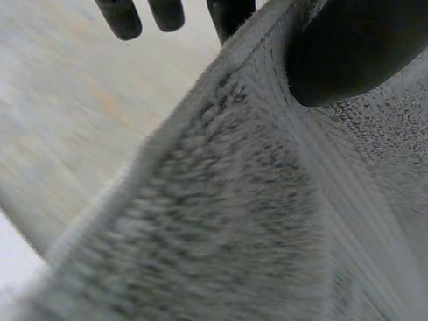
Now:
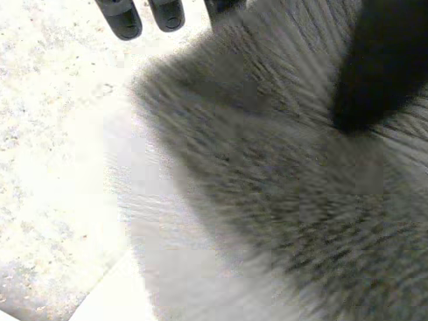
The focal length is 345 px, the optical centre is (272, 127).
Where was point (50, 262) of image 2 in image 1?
out of view
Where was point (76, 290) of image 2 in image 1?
out of view
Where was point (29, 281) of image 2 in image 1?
out of view
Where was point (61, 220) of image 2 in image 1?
out of view
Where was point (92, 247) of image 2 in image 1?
out of view
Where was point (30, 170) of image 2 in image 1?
out of view
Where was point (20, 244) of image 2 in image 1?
out of view
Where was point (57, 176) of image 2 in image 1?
out of view
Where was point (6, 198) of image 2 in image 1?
out of view
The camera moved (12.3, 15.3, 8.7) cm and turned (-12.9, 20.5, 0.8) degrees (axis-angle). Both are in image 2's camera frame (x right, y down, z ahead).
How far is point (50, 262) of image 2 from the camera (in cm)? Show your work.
Match in image 1: out of view, so can't triangulate
Estimated depth ≈ 44.9 cm
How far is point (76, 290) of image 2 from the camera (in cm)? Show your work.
Match in image 1: out of view, so can't triangulate
Estimated depth ≈ 46.0 cm
